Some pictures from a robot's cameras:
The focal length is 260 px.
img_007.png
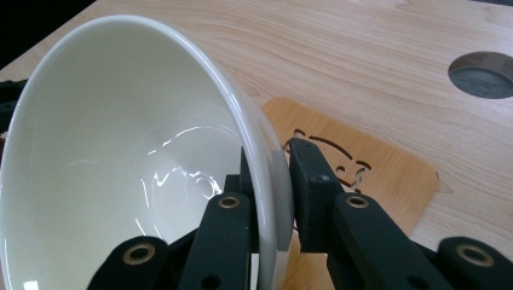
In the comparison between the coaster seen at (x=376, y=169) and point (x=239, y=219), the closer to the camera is point (x=239, y=219).
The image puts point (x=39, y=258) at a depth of 148 mm.
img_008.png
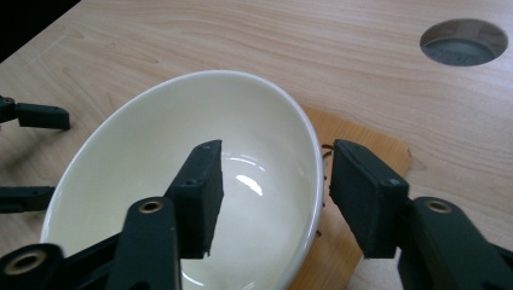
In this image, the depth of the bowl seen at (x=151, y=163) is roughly 156 mm.
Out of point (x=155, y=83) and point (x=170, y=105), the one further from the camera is point (x=155, y=83).
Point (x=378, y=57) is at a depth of 196 mm.
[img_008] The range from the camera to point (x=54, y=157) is 248 mm.
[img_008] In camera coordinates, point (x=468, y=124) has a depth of 151 mm.
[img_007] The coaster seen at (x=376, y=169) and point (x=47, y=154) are 209 mm apart.
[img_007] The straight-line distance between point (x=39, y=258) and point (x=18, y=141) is 66 mm.
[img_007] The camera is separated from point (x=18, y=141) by 144 mm.
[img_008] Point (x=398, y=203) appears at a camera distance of 70 mm.
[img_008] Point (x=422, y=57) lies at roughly 184 mm from the camera.
